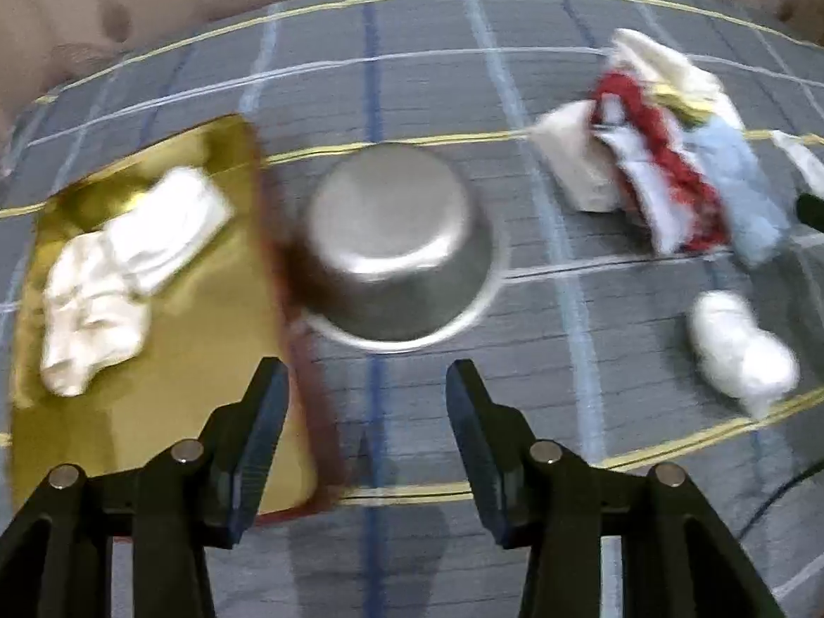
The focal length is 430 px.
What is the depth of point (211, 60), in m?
0.393
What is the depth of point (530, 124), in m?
0.283
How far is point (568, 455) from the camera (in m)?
0.072
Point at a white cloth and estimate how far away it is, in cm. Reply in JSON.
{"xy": [105, 272], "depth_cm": 23.8}
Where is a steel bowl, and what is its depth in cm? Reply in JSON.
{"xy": [398, 253], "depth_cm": 19.8}
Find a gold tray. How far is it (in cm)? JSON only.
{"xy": [218, 317], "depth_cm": 23.8}
